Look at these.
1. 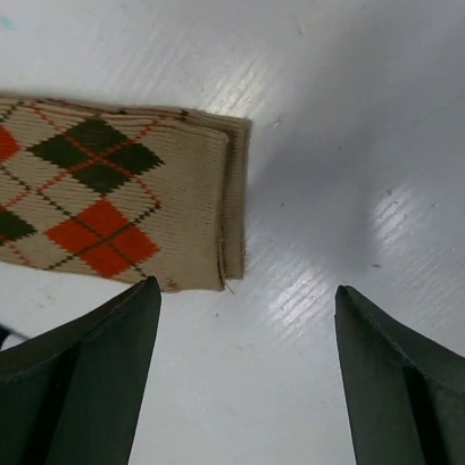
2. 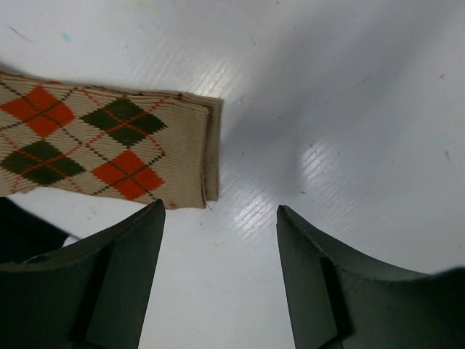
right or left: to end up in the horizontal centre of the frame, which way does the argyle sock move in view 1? right
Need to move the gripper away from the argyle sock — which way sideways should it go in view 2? right
